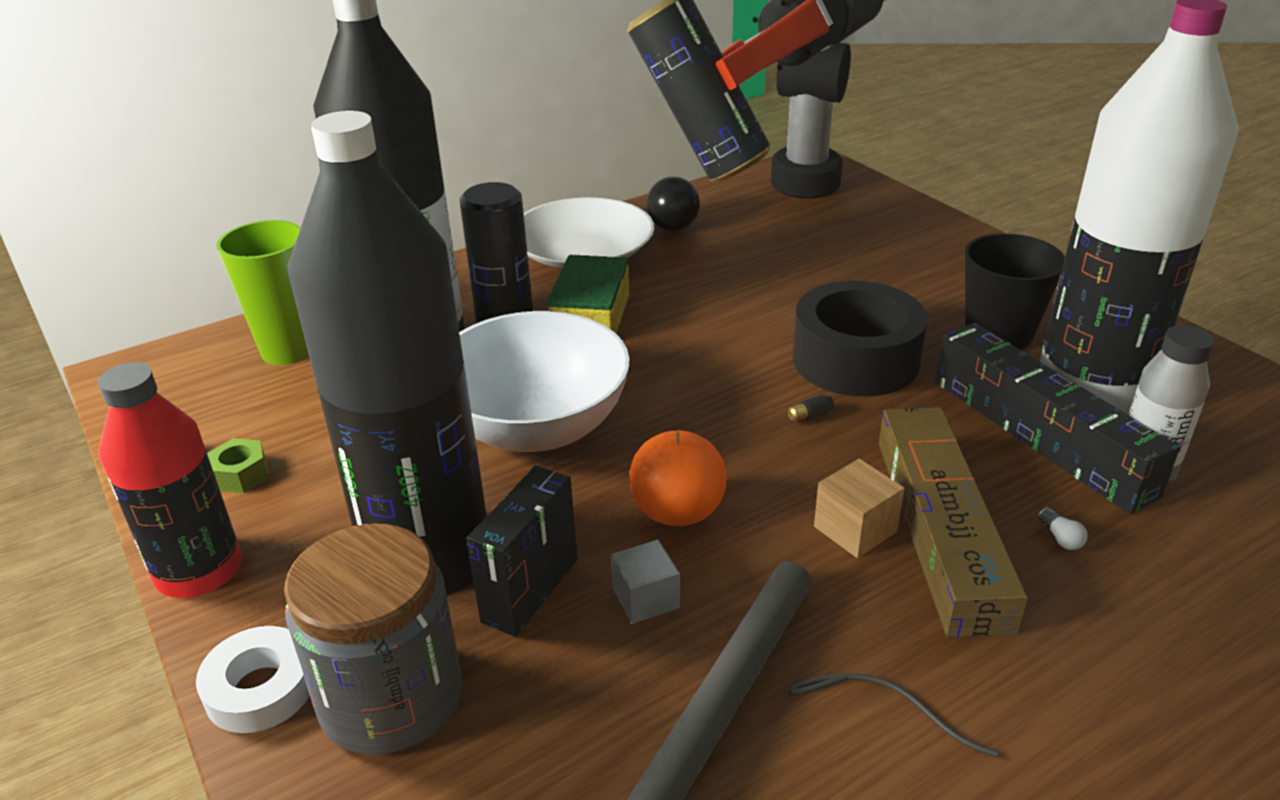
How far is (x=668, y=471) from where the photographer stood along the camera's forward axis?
701 mm

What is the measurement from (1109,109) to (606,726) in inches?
20.97

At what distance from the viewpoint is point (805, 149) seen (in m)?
1.15

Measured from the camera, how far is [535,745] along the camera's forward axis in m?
0.59

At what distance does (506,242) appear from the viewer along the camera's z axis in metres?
0.88

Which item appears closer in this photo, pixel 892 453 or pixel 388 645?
pixel 388 645

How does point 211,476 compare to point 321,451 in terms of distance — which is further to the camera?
point 321,451

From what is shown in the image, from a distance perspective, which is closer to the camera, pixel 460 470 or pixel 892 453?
pixel 460 470

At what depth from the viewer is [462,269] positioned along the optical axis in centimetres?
105.2

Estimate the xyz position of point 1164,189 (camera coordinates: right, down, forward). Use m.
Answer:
(0.354, -0.142, 0.701)

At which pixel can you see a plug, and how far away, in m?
[811,408], 0.826 m

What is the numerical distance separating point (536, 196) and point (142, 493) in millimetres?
792

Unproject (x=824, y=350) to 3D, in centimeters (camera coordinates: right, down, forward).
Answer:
(15.0, -4.0, 84.9)

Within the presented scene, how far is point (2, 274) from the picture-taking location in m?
2.39

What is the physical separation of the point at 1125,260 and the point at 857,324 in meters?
0.24

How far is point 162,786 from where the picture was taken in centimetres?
129.8

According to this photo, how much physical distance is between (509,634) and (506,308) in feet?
1.14

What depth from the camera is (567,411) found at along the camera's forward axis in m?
0.85
